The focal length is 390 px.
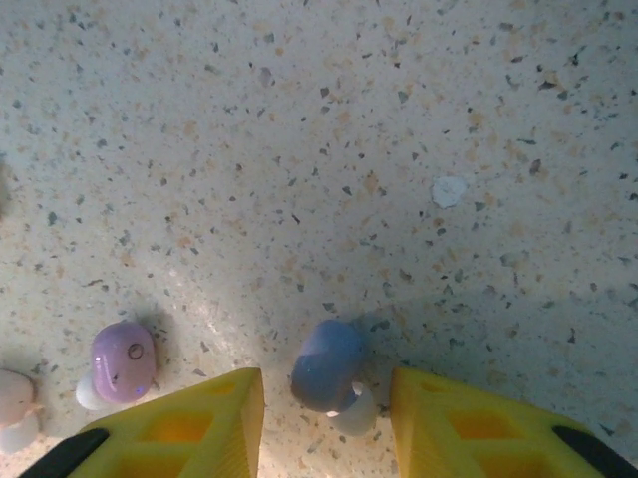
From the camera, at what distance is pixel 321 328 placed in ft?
0.316

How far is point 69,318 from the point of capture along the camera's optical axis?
11.8 cm

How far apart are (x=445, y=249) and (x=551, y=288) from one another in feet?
0.082

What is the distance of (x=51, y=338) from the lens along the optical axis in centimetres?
12.0

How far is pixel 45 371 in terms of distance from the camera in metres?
0.120

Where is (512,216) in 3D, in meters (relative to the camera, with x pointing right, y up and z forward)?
(0.045, 0.006, 0.090)

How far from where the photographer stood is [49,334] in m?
0.120

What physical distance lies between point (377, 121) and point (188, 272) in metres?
0.065

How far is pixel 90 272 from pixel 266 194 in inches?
2.38

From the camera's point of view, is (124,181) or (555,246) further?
(124,181)

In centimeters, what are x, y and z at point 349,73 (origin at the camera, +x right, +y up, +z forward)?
(0.7, 4.3, 9.9)

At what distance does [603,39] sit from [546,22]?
12 millimetres

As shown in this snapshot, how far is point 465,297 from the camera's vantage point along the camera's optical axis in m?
0.093

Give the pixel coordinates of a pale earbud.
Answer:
(14, 398)

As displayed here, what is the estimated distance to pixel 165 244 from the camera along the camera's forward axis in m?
0.111

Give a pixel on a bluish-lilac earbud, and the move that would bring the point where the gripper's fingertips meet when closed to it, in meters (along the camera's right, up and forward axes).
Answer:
[327,368], offset (0.000, 0.006, -0.004)

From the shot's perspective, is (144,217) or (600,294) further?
(144,217)

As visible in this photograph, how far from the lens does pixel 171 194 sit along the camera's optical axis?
0.361ft
